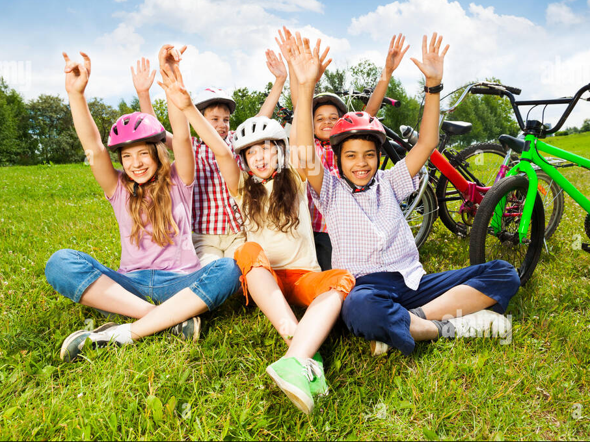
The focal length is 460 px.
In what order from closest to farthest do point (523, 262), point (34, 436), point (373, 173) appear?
point (34, 436) → point (373, 173) → point (523, 262)

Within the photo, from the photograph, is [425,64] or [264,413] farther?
[425,64]

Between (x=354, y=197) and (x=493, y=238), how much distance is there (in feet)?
7.65

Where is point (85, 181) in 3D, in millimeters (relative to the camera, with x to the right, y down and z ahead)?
(-5876, -1114, 12724)

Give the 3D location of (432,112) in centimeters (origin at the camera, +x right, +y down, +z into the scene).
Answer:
(104, -83, 345)

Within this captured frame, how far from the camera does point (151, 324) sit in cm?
316

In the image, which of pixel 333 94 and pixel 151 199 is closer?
pixel 151 199

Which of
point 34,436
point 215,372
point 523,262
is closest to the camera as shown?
point 34,436

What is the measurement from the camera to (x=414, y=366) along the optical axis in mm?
2993

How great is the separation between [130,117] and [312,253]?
1.76 metres

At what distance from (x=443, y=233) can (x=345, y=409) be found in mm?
4063

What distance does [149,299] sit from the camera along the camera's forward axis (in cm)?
349

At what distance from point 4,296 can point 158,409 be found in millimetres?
2440

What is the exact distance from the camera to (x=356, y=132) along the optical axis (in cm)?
328

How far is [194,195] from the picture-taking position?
392 cm

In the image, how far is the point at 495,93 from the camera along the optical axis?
4528 millimetres

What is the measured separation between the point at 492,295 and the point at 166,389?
220cm

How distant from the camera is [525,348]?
10.4 ft

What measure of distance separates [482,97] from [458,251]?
173ft

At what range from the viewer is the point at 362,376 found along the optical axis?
288 cm

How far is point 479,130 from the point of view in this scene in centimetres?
5736

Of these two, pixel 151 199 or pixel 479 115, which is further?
pixel 479 115
